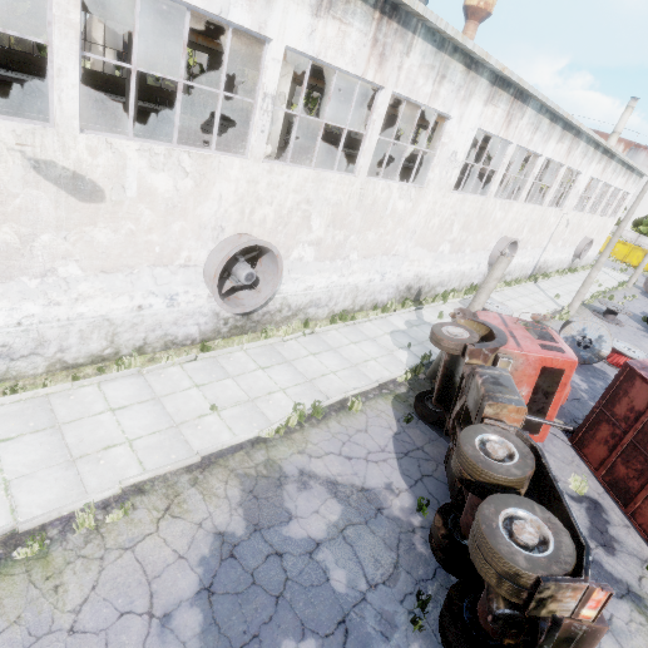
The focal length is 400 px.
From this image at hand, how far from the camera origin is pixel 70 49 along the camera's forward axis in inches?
260

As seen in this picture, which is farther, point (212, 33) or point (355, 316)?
point (212, 33)

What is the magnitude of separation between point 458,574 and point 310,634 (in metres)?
3.04

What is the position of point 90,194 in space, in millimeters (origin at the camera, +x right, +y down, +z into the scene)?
(-4640, -2585, 7967)

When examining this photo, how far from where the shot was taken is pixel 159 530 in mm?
7063

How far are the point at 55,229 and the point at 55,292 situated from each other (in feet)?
4.58

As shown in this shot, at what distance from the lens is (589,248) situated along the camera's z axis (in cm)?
3618

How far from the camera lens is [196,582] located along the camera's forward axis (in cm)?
654

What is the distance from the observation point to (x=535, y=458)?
284 inches

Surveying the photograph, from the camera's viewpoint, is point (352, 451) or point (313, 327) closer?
point (352, 451)

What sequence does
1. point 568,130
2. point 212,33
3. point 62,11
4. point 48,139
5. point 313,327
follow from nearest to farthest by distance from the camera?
point 62,11, point 48,139, point 313,327, point 568,130, point 212,33

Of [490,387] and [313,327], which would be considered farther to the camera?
[313,327]

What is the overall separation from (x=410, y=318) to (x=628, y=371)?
8.20m

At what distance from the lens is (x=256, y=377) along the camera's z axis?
11293mm

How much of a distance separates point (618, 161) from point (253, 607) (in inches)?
1498

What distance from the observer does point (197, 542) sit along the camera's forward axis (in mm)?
7070

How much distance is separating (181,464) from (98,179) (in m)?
5.89

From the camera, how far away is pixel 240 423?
31.7 ft

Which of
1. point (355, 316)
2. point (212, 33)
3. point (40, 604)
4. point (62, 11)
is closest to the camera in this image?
point (40, 604)

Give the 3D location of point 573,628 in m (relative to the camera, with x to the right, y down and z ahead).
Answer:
(3.26, 3.97, 5.37)

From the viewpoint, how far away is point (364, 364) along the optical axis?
13426mm

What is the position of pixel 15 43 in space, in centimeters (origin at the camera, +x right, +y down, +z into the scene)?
(-1828, -1669, 2339)

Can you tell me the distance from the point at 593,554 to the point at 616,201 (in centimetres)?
3845
